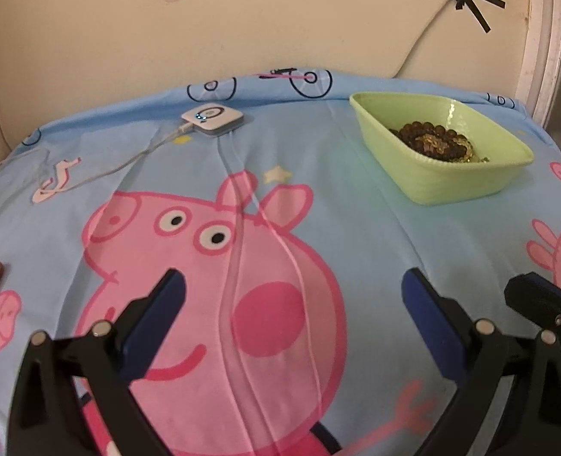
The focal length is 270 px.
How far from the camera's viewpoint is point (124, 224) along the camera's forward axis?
20.6cm

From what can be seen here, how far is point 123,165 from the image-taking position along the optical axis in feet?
0.913

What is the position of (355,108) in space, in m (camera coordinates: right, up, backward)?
(0.075, 0.118, -0.236)

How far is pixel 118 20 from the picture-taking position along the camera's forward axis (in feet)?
0.896

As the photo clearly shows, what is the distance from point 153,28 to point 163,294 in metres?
0.432

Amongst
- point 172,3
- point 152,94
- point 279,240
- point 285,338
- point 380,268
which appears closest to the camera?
point 285,338

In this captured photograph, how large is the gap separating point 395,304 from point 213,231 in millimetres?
138

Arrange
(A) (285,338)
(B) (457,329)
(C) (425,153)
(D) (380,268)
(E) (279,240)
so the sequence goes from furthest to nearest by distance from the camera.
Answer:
(C) (425,153), (E) (279,240), (D) (380,268), (A) (285,338), (B) (457,329)

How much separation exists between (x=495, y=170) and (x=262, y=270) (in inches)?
8.02

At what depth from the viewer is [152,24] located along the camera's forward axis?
293mm

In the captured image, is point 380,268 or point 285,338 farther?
point 380,268

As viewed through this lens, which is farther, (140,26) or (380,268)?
(140,26)

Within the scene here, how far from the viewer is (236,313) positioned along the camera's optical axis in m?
0.150

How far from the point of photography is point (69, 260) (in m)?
0.177

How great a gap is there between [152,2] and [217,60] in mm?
160

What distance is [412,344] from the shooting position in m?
0.127

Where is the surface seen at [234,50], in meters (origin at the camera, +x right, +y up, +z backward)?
(-0.077, 0.278, -0.349)

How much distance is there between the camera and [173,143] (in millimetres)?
306

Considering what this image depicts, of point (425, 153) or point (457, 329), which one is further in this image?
point (425, 153)

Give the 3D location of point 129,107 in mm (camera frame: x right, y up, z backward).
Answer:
(-260, 196, -362)

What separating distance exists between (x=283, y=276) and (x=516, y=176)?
1.020 ft

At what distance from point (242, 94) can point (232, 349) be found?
1.157ft

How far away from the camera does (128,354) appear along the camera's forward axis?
0.197 ft
